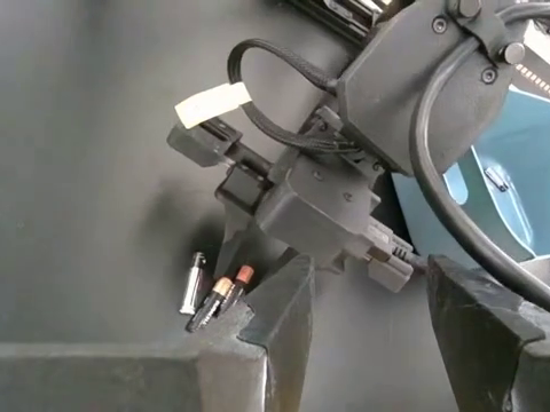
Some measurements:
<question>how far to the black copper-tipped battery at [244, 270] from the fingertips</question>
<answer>16.8 centimetres</answer>
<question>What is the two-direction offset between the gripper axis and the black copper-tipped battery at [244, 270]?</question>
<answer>left by 7.2 centimetres and down by 7.6 centimetres</answer>
